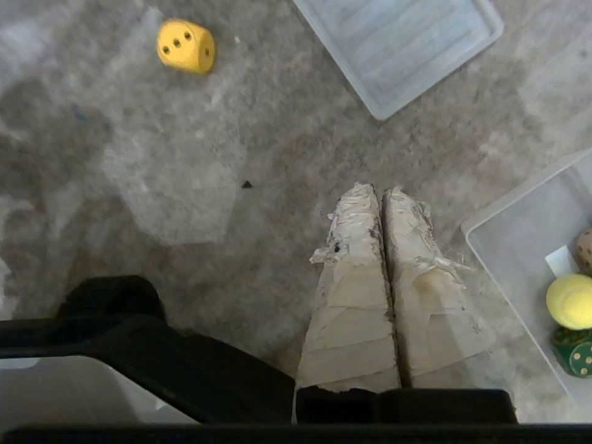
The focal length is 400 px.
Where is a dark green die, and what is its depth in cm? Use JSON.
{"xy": [578, 344], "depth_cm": 46.9}
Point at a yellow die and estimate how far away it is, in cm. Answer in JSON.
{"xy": [185, 42], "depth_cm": 44.3}
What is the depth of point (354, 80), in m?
0.47
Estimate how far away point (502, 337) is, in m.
0.53
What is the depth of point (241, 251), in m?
0.53
